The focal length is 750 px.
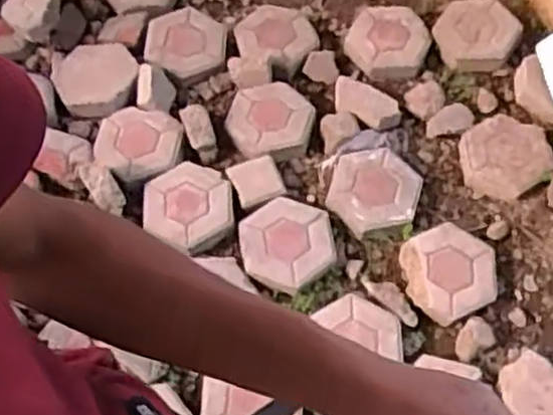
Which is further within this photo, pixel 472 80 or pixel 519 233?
pixel 472 80

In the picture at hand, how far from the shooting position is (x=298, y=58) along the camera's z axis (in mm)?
1900

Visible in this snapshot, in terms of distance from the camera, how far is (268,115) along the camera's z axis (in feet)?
5.761

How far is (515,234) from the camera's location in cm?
169.4

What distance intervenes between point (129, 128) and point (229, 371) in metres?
1.359

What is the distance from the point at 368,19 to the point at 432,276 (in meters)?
0.685

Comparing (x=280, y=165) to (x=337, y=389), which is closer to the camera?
(x=337, y=389)

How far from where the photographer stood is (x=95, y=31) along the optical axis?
6.317 ft

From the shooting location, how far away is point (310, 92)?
1.870 meters

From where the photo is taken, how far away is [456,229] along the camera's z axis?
166.0cm

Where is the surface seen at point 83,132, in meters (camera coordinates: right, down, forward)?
(-0.462, -0.181, 1.799)

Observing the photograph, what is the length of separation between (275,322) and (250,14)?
1.627 m

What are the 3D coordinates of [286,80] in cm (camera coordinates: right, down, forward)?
(2.4, -31.5, 186.6)

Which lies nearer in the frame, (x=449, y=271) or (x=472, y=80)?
(x=449, y=271)

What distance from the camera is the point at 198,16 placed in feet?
6.306

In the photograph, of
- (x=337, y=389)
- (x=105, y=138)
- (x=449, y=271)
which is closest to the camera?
(x=337, y=389)

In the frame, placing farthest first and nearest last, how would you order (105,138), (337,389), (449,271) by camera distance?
(105,138)
(449,271)
(337,389)

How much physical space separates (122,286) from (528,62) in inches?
63.16

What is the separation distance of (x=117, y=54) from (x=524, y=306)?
3.711ft

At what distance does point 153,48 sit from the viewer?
1862mm

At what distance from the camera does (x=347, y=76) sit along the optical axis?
1.842 m

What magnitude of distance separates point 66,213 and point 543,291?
1386 millimetres

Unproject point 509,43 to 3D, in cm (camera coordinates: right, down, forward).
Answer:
(58.1, -40.9, 187.8)
